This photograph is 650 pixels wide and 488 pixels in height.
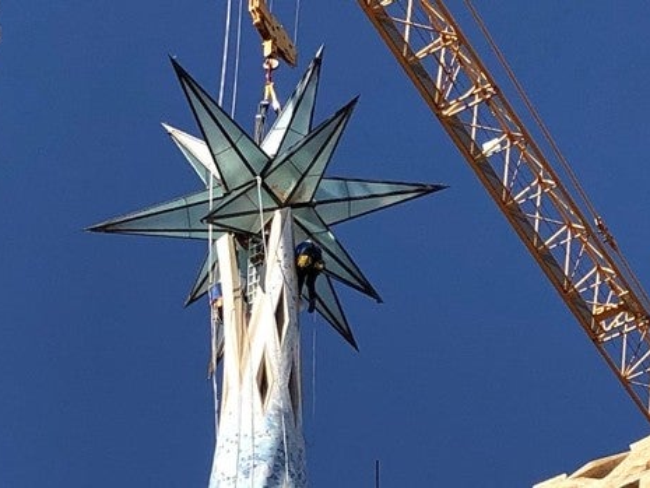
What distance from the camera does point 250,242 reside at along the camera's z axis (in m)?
31.2

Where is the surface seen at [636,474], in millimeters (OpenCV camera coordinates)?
(3744, 2771, 21503)

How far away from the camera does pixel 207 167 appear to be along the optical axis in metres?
31.7

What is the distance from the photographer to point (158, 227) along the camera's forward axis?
104ft

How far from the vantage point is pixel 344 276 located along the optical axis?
3144 centimetres

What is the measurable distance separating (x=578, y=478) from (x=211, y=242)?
10479 mm

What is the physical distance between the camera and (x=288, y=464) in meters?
27.7

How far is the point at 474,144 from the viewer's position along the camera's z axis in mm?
51497

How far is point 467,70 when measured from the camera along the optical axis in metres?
51.2

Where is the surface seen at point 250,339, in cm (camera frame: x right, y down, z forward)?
(-122, 157, 2942)

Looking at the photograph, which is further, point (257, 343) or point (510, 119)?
point (510, 119)

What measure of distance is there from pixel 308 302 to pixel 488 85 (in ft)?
71.1

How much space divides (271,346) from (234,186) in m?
3.18

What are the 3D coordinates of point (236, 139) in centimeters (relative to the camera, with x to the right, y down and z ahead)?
(-150, -178, 3036)

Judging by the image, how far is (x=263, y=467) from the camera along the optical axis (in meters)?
27.4

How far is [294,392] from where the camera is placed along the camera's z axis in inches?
1148

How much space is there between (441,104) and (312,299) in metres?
20.7

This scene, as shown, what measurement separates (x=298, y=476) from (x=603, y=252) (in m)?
28.5

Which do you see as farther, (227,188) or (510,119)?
(510,119)

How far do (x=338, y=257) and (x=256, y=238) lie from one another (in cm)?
152

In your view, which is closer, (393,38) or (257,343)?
(257,343)
